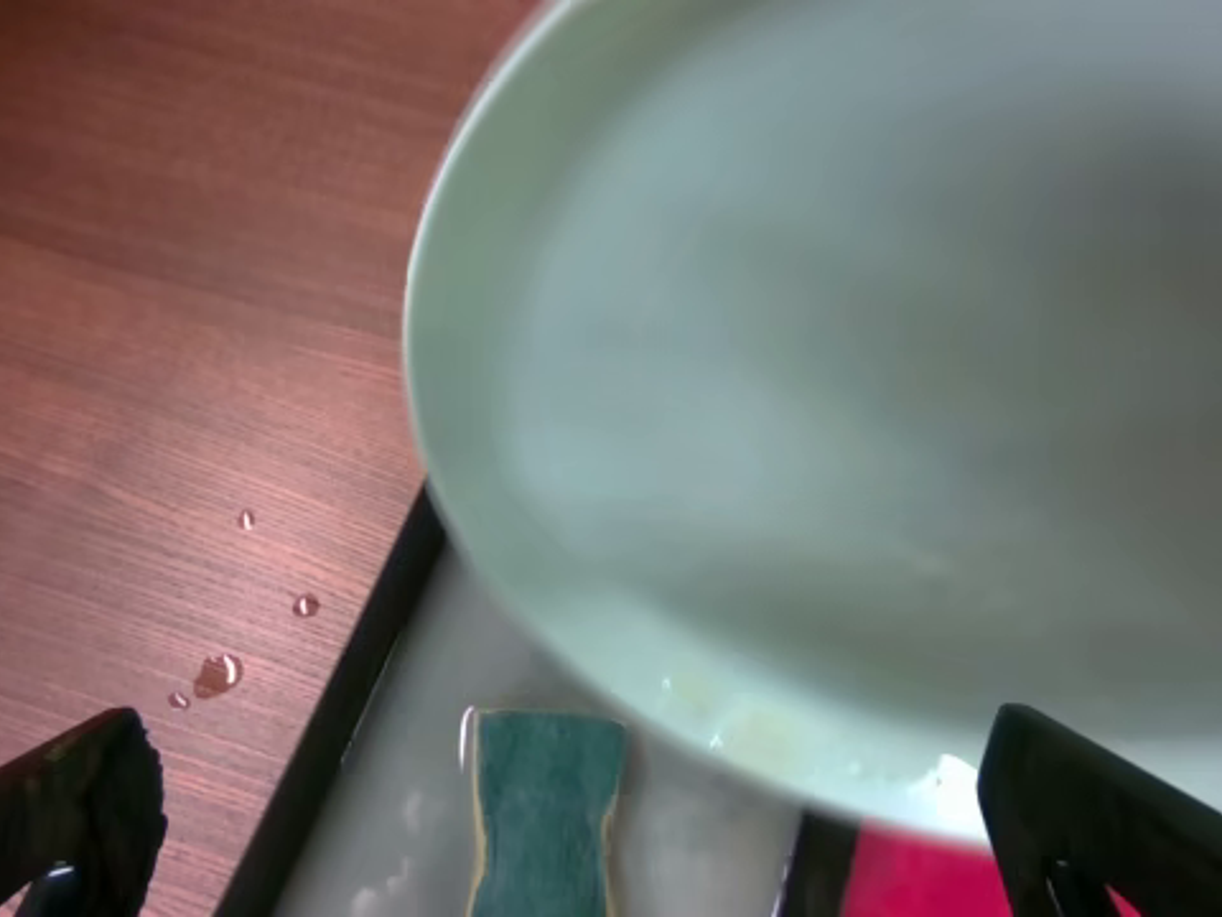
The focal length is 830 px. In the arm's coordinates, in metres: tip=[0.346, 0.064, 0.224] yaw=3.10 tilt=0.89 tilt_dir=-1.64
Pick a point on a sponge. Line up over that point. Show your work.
Sponge: pixel (551, 755)
Where the gripper would land: (546, 812)
Gap right in the image ≈ 0.001 m
Gap up in the image ≈ 0.018 m
Image right, in the arm's axes = (cos(yaw), sin(yaw)) = (cos(3.10), sin(3.10)) = (-0.999, 0.042)
Image up, in the arm's axes = (-sin(yaw), cos(yaw)) = (-0.042, -0.999)
Move = gap right * image right + gap up * image up = 0.001 * (-0.999, 0.042) + 0.018 * (-0.042, -0.999) = (-0.002, -0.018) m
New position = tip + move = (0.346, 0.064) + (-0.002, -0.018) = (0.344, 0.046) m
Length of the move = sqrt((-0.002)^2 + (-0.018)^2) = 0.018 m
Lined up before moving (within 0.02 m)? 0.018 < 0.02, so yes
